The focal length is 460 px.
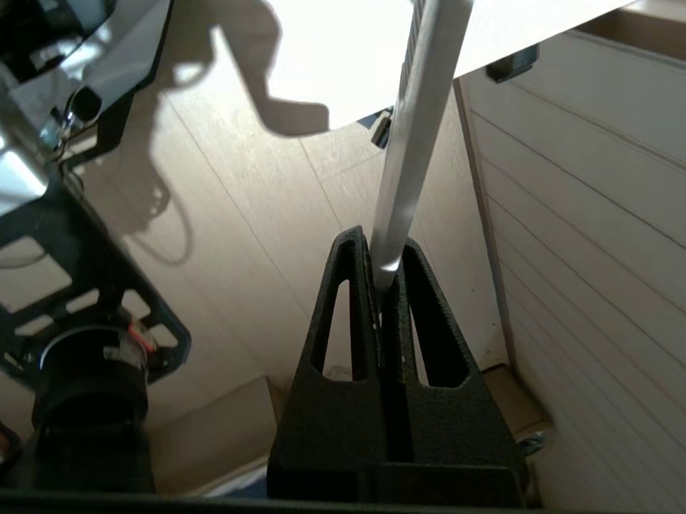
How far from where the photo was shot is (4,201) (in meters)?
0.310

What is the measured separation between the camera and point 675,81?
0.554m

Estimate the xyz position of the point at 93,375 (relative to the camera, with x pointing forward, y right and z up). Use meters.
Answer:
(0.339, -0.188, -0.089)

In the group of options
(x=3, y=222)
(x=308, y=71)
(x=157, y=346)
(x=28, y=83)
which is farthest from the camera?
(x=28, y=83)

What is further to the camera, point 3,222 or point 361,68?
point 3,222

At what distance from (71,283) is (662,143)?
702mm

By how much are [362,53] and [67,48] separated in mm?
555

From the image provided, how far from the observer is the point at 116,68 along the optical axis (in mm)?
593

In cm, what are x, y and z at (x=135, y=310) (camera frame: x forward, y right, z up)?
(38.5, -17.7, -4.5)

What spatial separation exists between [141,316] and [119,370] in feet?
0.177

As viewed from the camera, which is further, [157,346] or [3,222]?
[157,346]

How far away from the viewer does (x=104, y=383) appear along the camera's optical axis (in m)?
0.337

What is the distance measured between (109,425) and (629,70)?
28.31 inches

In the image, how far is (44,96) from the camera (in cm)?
55.9

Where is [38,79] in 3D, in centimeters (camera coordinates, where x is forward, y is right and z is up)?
(55.3, -37.5, 21.8)

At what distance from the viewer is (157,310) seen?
395 mm

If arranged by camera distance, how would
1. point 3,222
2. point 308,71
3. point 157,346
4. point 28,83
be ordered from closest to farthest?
point 308,71
point 3,222
point 157,346
point 28,83

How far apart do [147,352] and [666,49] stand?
419 mm

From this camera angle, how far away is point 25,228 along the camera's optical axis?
12.77 inches

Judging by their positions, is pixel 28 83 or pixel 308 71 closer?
pixel 308 71

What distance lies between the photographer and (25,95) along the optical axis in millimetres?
549

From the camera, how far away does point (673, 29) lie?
0.218m
